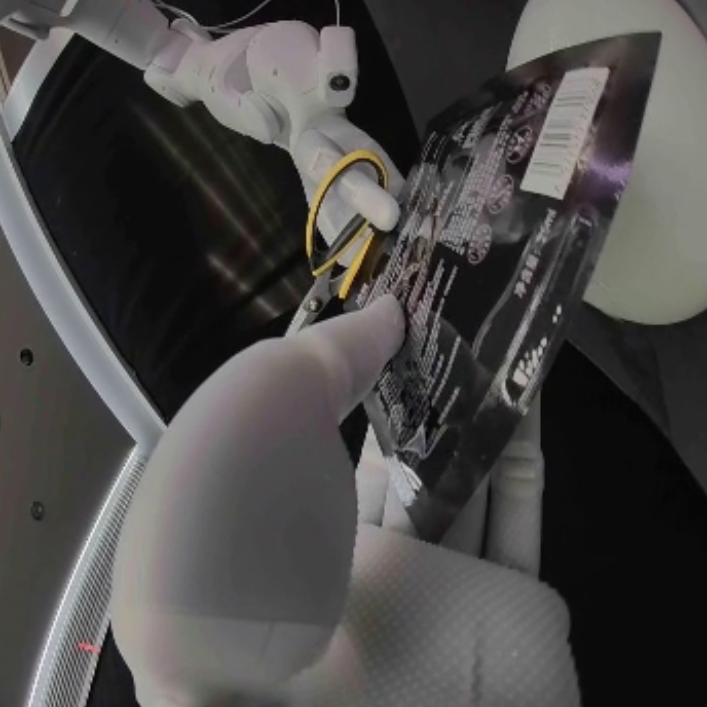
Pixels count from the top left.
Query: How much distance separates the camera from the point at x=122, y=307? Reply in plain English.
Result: The point at x=122, y=307 is at a depth of 116.5 cm.
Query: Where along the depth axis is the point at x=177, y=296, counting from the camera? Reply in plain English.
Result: Along the camera's viewing axis, the point at x=177, y=296 is 117.8 cm out.
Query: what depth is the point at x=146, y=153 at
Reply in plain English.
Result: Measured from the camera, the point at x=146, y=153 is 88.9 cm away.
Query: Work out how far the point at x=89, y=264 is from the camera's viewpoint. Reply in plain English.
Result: From the look of it, the point at x=89, y=264 is 105.0 cm from the camera.
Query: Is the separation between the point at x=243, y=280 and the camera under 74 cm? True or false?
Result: False.
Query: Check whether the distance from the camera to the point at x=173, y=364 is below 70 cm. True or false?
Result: False.
